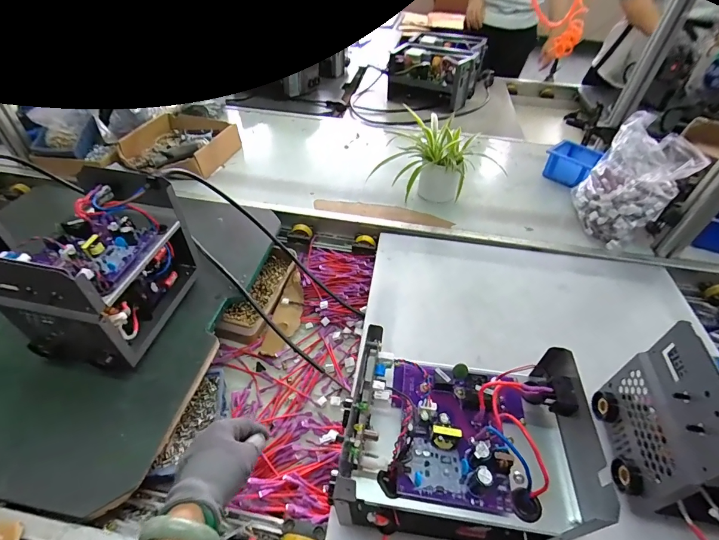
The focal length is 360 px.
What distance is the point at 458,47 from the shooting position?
1.369m

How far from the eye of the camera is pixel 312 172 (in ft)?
3.333

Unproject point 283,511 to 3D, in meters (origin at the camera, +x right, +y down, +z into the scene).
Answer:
(-0.097, 0.311, 0.463)

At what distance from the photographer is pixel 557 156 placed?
92.3 centimetres

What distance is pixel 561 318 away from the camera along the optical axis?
2.103ft

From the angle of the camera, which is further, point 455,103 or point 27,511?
point 455,103

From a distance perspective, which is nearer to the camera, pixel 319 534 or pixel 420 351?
pixel 319 534

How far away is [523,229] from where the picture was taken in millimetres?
809

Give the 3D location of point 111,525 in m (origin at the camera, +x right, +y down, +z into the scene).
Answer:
(-0.296, 0.305, 0.430)

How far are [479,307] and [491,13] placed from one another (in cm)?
175.7

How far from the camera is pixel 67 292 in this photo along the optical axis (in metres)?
0.423

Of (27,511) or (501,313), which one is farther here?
(501,313)

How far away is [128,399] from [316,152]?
0.802 m

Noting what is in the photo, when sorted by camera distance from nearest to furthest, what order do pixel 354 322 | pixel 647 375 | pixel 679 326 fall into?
pixel 679 326, pixel 647 375, pixel 354 322

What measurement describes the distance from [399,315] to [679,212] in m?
0.579

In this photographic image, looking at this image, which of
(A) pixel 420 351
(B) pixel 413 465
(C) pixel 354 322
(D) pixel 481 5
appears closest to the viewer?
(B) pixel 413 465

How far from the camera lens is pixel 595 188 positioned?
2.479ft

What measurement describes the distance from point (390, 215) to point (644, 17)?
1034mm

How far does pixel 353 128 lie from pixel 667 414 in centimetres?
101.9

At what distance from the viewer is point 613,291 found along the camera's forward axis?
0.671 meters

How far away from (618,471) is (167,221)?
69.0 centimetres

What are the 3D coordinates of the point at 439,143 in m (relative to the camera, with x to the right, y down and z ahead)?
(0.181, -0.288, 0.817)

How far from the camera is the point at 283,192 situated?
0.877 m
